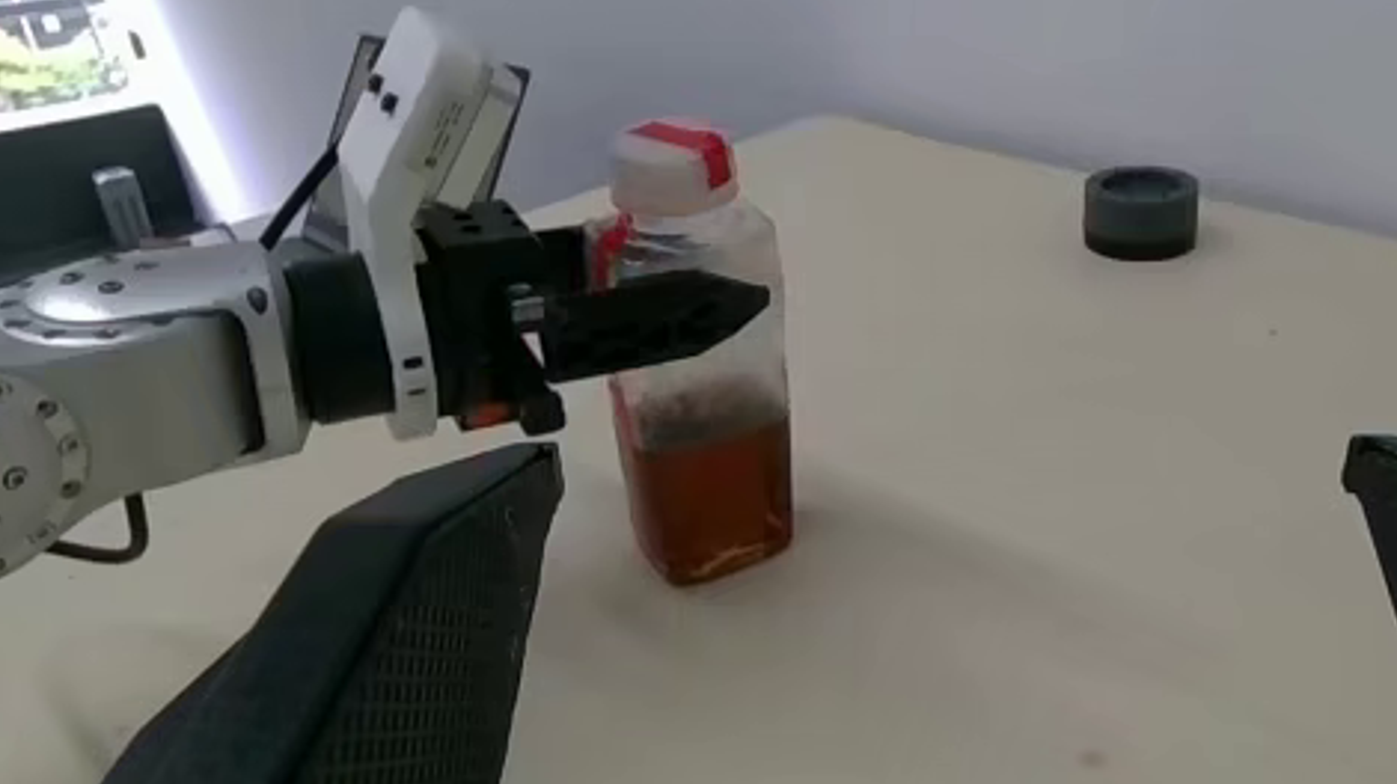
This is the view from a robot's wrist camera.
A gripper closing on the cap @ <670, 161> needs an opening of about 0.035 m.
